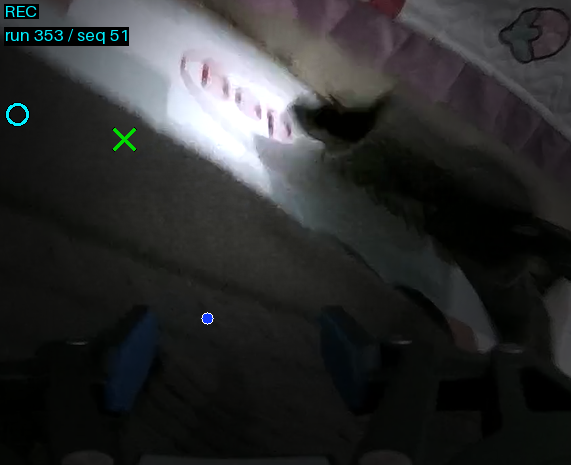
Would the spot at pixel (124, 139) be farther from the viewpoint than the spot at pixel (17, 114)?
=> yes
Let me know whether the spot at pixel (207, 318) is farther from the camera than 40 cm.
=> no
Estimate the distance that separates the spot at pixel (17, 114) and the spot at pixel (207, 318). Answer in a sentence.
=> That's roughly 11.5 cm.
